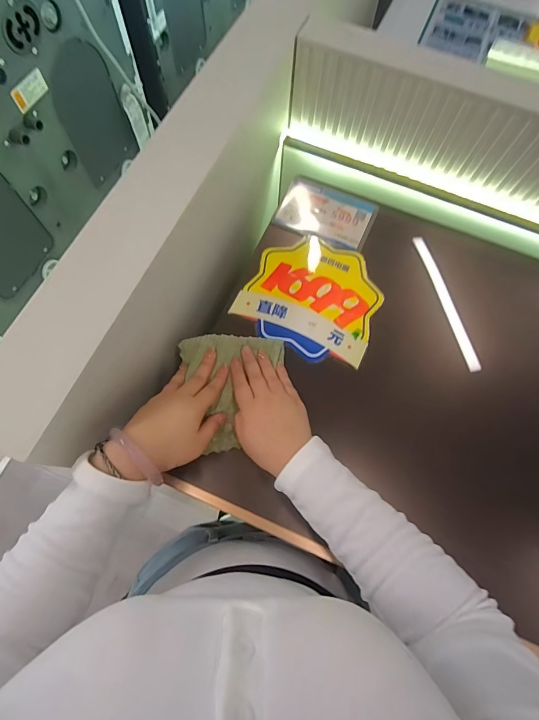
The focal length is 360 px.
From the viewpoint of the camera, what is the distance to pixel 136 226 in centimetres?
43.3

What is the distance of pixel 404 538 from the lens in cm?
35.6

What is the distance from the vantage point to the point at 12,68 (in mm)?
506

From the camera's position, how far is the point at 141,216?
1.428 ft

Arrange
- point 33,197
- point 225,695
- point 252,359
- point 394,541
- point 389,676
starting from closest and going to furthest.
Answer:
point 225,695 < point 389,676 < point 394,541 < point 252,359 < point 33,197

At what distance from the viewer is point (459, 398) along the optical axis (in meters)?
2.463

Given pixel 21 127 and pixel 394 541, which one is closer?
pixel 394 541

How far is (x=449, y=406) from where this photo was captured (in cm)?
250.1

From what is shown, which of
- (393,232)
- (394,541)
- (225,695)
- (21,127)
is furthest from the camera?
(393,232)

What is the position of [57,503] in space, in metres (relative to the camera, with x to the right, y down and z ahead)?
(-0.211, 0.144, 0.356)

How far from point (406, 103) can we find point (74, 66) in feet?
1.785

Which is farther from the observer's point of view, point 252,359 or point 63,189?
point 63,189

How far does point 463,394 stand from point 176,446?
8.118ft

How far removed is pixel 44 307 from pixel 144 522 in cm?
108.8

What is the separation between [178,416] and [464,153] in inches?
23.71

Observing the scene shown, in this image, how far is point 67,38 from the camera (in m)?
0.559

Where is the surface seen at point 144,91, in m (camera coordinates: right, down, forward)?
(-0.262, -0.562, 0.746)

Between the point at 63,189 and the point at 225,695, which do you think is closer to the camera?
the point at 225,695

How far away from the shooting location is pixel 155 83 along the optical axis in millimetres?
784

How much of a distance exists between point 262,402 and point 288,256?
24.8 cm

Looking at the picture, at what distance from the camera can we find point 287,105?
2.038ft

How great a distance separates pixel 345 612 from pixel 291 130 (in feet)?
2.391

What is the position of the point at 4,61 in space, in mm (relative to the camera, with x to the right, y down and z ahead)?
(-363, -407, 487)
